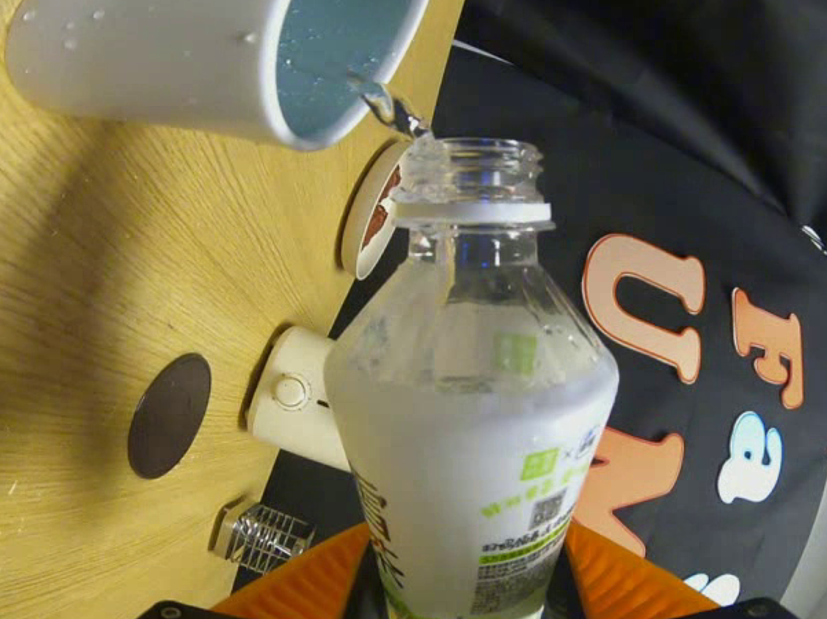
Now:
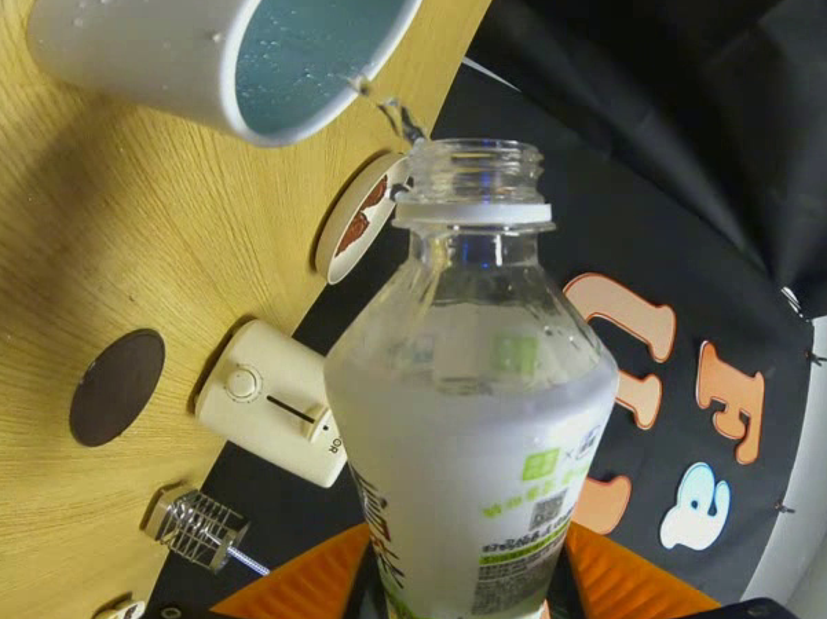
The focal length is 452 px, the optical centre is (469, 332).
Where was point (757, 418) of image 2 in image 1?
[798, 361]
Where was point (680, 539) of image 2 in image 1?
[738, 493]
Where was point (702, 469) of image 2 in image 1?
[751, 418]
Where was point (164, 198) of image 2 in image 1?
[186, 220]
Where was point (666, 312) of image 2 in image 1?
[693, 264]
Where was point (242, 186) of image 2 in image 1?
[261, 195]
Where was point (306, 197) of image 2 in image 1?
[324, 196]
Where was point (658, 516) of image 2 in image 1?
[713, 470]
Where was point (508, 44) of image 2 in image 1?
[493, 21]
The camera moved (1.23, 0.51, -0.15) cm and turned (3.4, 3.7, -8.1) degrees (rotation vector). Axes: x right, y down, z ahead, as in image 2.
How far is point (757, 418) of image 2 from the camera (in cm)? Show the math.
Match in image 1: (798, 361)
Lens distortion: too large to triangulate
Depth ≈ 101.3 cm
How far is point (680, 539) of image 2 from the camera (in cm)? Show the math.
Match in image 1: (738, 493)
Lens distortion: too large to triangulate
Depth ≈ 80.0 cm
